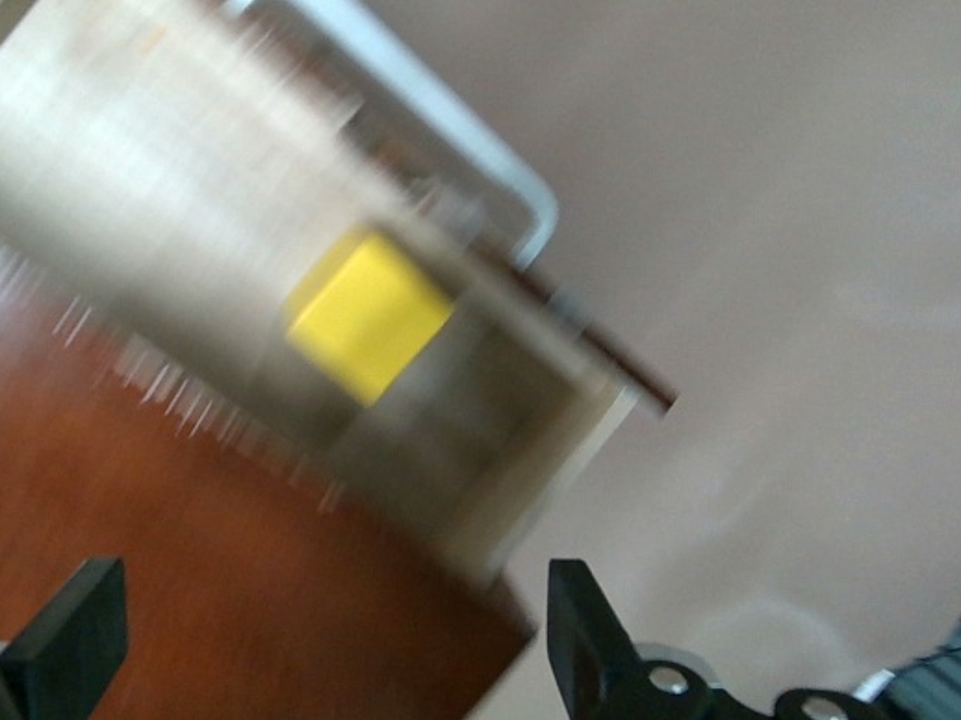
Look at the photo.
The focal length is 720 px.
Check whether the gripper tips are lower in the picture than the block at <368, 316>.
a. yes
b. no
a.
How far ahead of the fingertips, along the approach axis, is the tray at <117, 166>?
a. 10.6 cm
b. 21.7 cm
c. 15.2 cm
c.
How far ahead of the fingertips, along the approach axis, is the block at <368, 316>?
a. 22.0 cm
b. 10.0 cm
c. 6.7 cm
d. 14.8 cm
d.
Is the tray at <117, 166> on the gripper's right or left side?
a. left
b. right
a.
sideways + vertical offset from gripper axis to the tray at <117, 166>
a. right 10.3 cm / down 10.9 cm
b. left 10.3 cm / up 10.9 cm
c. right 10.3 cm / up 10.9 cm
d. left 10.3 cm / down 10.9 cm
b.
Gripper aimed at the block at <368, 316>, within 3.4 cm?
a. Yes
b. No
b.
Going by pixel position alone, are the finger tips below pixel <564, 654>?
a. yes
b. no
b.
